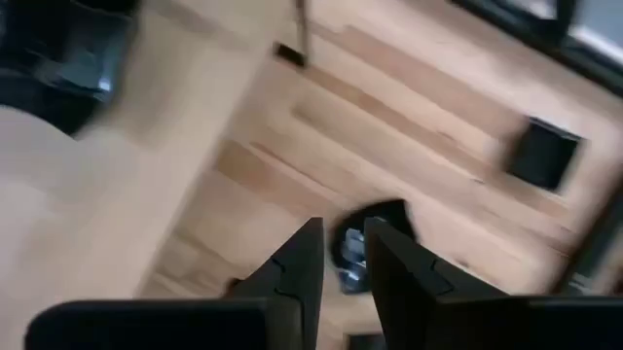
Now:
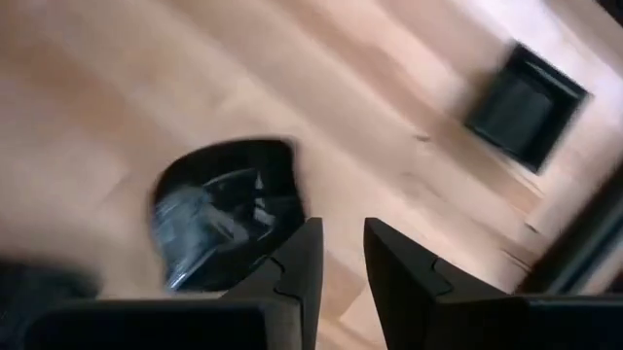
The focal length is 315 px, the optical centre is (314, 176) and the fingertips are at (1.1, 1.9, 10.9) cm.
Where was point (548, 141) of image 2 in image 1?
[559, 173]
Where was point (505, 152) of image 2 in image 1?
[535, 183]
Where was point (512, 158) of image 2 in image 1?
[539, 187]
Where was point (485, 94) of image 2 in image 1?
[514, 147]
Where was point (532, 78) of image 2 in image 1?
[544, 134]
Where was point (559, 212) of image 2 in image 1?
[583, 216]
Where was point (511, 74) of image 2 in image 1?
[529, 132]
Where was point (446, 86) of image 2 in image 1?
[488, 147]
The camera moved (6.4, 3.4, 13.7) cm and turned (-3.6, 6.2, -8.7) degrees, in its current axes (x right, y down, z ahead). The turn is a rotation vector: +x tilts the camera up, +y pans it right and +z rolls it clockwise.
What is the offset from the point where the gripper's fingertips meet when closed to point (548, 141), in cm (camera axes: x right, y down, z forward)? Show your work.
Same point in image 1: (559, 173)
Lens distortion: small
With the camera's turn undone = (559, 173) rotated by (3.6, -6.2, 8.7) degrees = (508, 186)
Shift in y = 186 - 141 = 45 px
Pixels from centre = 186 - 176 = 10 px
Depth = (focal length × move down - pixels from centre × move ahead) / shift = (315 × 3.4 - 10 × 13.7) / 45 = (1071 - 137) / 45 = 934 / 45 = 20.8 cm
Right of the camera ≈ 15.7 cm
Down from the camera ≈ -2.3 cm
Offset = (right, down, depth) - fingertips = (15.7, -2.3, 20.8) - (1.1, 1.9, 10.9) = (14.6, -4.2, 9.9) cm
Between the fingers? no
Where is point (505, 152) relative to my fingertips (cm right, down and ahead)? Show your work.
Same point in image 1: (535, 183)
Lens distortion: small
With the camera's turn undone = (535, 183) rotated by (3.6, -6.2, 8.7) degrees = (485, 192)
Shift in y = 192 - 152 = 40 px
Pixels from centre = 192 - 176 = 16 px
Depth = (focal length × move down - pixels from centre × move ahead) / shift = (315 × 3.4 - 16 × 13.7) / 40 = (1071 - 219.2) / 40 = 851.8 / 40 = 21.3 cm
Right of the camera ≈ 13.1 cm
Down from the camera ≈ -1.7 cm
Offset = (right, down, depth) - fingertips = (13.1, -1.7, 21.3) - (1.1, 1.9, 10.9) = (12.0, -3.6, 10.4) cm
Between the fingers? no
